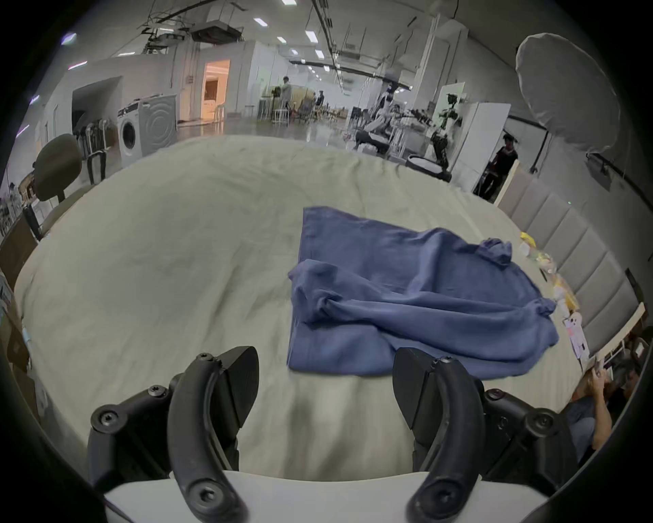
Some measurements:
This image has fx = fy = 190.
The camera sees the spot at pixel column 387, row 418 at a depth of 130 millimeters.
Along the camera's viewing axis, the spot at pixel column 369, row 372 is 158 millimeters out.
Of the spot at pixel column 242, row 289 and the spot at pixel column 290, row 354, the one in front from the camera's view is the spot at pixel column 290, row 354.
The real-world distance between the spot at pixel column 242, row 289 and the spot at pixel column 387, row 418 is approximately 195 millimeters.
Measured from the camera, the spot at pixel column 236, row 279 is 207 millimeters away.
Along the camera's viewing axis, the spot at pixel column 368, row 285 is 220 millimeters out.
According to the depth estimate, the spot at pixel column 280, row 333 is 174 millimeters from the camera.
